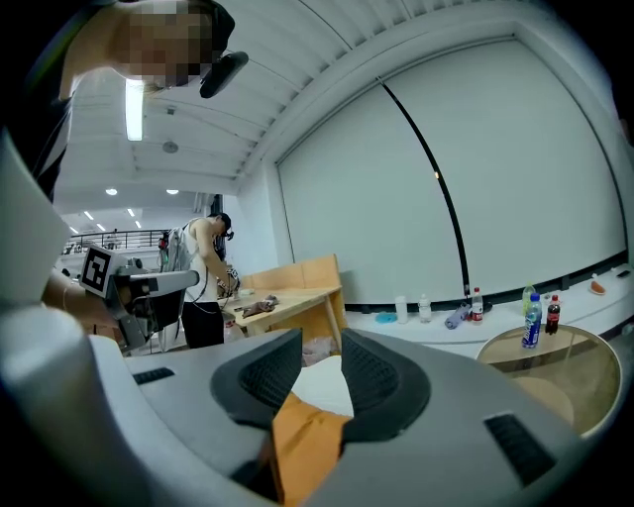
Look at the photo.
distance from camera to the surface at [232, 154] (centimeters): 192.8
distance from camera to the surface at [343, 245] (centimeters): 142.2
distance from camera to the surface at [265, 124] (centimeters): 157.1
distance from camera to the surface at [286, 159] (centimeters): 190.3
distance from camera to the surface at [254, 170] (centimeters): 212.5
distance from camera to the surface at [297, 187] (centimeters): 178.5
